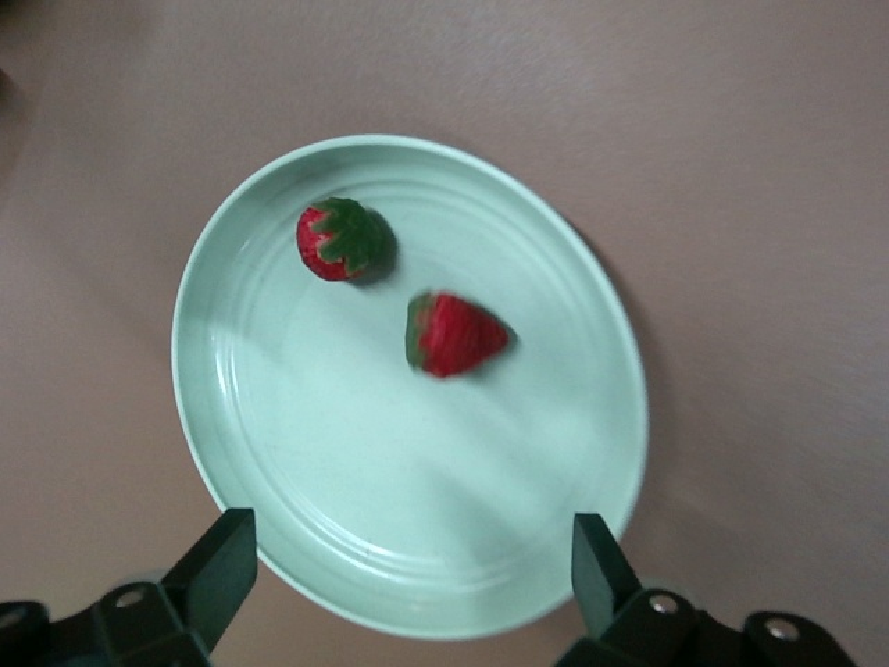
The distance from the fingertips to the pale mint-green plate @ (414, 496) is 2.8 in.
The TCP reaches the strawberry @ (452, 334) after a tool-frame translation of 0.4 in right, 2.4 in up and 1.1 in forward.
